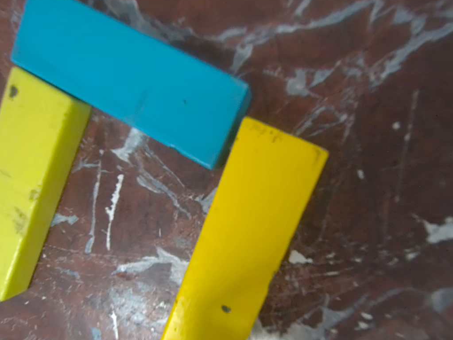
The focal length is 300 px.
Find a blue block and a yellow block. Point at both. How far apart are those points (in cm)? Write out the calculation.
Blue block: pixel (131, 73), depth ≈ 10.6 cm
Yellow block: pixel (22, 183), depth ≈ 12.2 cm
Offset in the image plane ≈ 6.0 cm
Depth offset = 12.2 - 10.6 = 1.6 cm
Total distance = √(offset in the image plane² + depth offset²) = √(6.0² + 1.6²) = 6.2 cm
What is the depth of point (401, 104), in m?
0.10
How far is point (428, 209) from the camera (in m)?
0.10
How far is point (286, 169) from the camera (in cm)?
9.8
